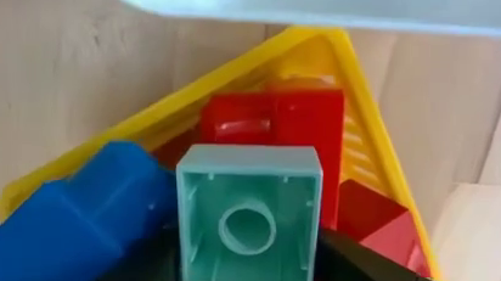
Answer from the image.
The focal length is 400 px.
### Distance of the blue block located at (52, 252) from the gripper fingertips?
roughly 5.1 cm

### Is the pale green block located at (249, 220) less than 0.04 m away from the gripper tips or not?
Yes.

